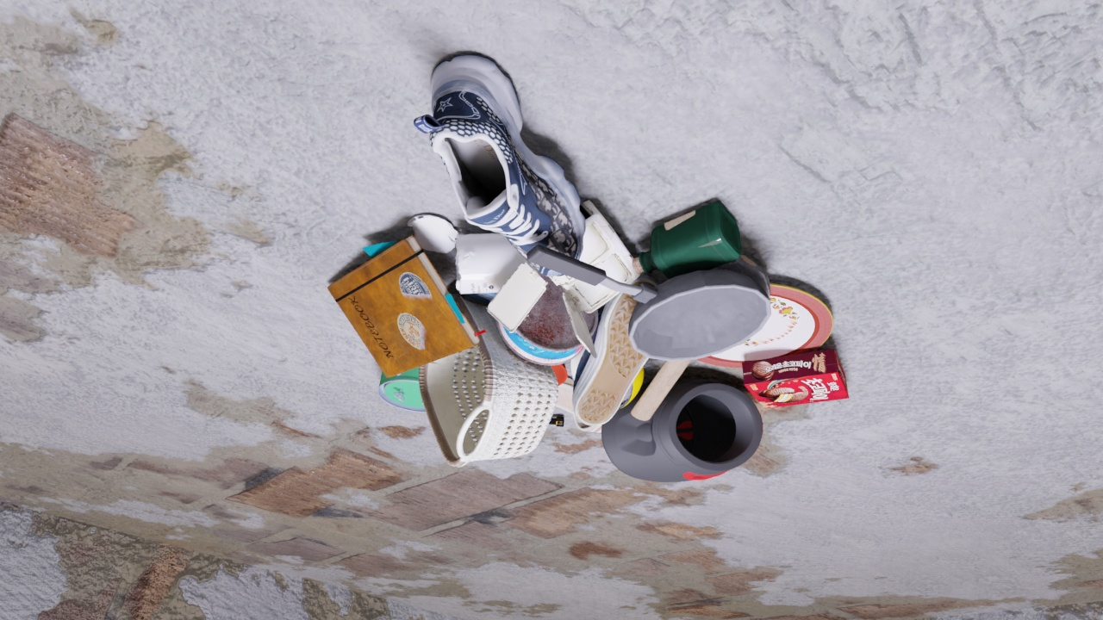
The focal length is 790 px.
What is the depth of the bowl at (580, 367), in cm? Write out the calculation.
Edges: (569, 366), (643, 386)
True span across the view ~ 11.8 cm
Apparent span = sqrt((643 - 569)**2 + (386 - 366)**2) = 77 px
Depth = focal length * true span / apparent span = 790 * 11.8 / 77 = 121.1 cm
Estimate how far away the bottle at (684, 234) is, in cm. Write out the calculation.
Edges: (639, 258), (738, 225)
True span across the view ~ 12.7 cm
Apparent span = sqrt((738 - 639)**2 + (258 - 225)**2) = 104 px
Depth = focal length * true span / apparent span = 790 * 12.7 / 104 = 96.5 cm
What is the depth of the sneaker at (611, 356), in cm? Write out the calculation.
Edges: (631, 298), (579, 427)
True span across the view ~ 19.6 cm
Apparent span = sqrt((631 - 579)**2 + (427 - 298)**2) = 139 px
Depth = focal length * true span / apparent span = 790 * 19.6 / 139 = 111.4 cm
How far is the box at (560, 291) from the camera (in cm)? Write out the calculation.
Edges: (510, 348), (621, 240)
True span across the view ~ 19.2 cm
Apparent span = sqrt((621 - 510)**2 + (348 - 240)**2) = 155 px
Depth = focal length * true span / apparent span = 790 * 19.2 / 155 = 97.9 cm
